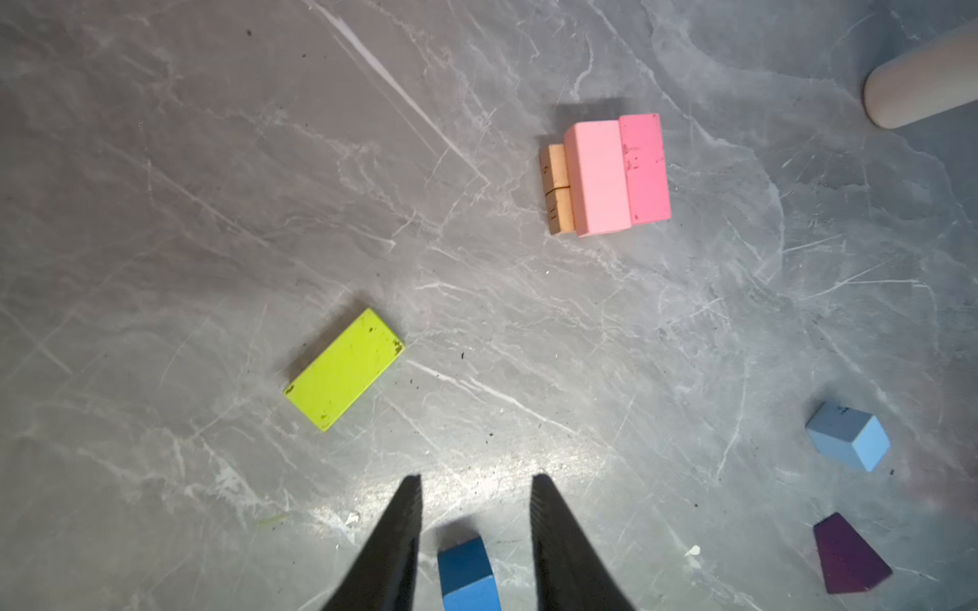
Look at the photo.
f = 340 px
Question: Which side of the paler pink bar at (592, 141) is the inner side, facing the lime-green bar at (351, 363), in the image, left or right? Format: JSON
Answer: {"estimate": "left"}

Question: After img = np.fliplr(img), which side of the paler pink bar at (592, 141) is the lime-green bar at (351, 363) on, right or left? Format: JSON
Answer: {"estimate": "right"}

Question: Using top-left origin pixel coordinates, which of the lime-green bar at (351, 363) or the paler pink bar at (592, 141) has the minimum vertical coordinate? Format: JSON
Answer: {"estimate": "the paler pink bar"}

